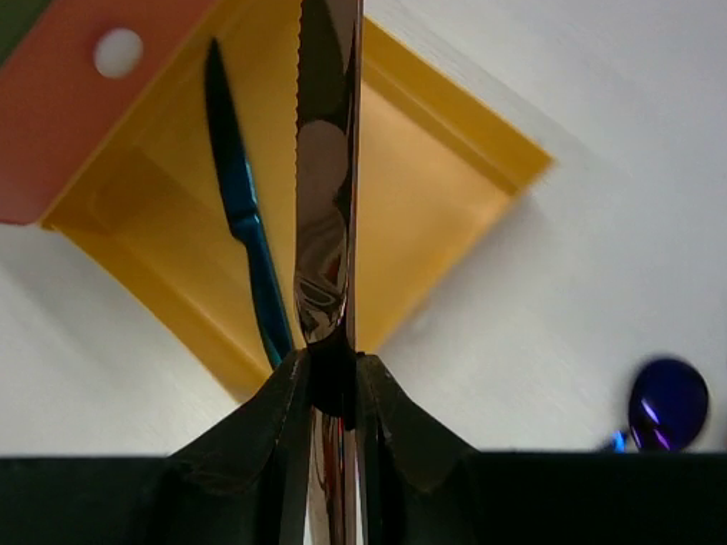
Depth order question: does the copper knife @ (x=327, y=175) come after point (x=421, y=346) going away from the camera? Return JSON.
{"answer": false}
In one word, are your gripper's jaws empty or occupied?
occupied
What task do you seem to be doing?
sorting cutlery
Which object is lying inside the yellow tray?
a dark teal-blue knife
